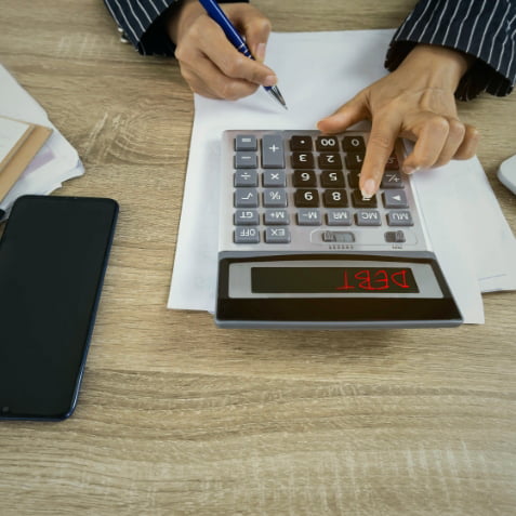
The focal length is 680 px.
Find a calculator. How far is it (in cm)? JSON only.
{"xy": [321, 238], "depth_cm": 44.0}
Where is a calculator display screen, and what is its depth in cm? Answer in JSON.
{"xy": [333, 280], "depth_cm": 42.2}
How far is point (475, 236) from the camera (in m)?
0.464
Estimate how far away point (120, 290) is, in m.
0.439
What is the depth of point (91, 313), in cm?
42.1
